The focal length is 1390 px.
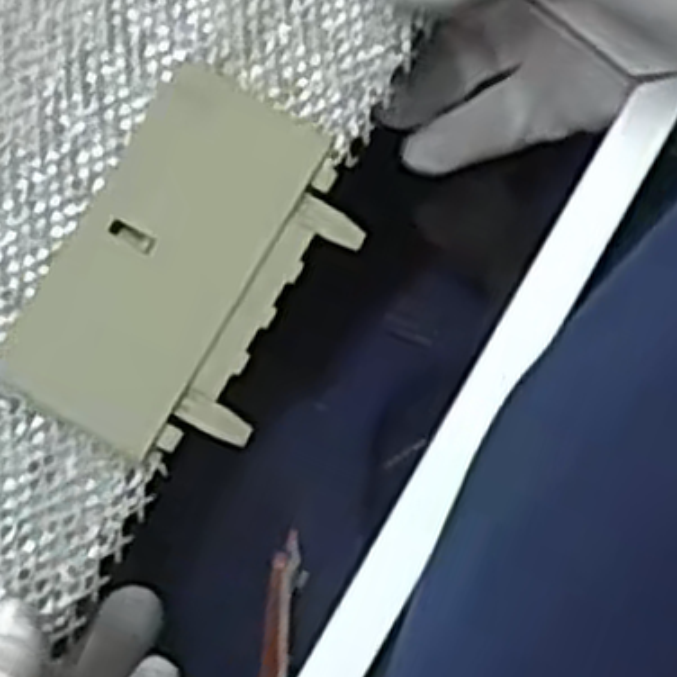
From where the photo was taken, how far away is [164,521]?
34.3 cm

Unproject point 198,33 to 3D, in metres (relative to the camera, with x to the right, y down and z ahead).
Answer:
(-0.033, -0.072, 0.327)

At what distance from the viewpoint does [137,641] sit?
12.74 inches

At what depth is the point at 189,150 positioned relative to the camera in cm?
31.5

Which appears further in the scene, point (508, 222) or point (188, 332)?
point (508, 222)

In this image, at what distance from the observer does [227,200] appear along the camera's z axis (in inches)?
12.42

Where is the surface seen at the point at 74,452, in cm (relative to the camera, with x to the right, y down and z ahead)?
(-5.9, 2.6, 31.0)

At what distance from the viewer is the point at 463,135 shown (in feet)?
1.171

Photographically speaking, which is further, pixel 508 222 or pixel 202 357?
pixel 508 222

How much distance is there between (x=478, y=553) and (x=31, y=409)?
0.347 feet

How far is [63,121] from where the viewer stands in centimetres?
32.2

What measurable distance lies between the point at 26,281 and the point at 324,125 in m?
0.078

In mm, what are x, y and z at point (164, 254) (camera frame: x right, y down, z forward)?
(-39, -19, 313)

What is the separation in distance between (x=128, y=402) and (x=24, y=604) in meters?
0.049

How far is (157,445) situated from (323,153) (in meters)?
0.077

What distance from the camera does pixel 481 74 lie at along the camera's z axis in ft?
1.196

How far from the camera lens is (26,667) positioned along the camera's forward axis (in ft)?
0.903

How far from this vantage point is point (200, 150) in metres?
0.315

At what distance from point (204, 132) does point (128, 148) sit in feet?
0.058
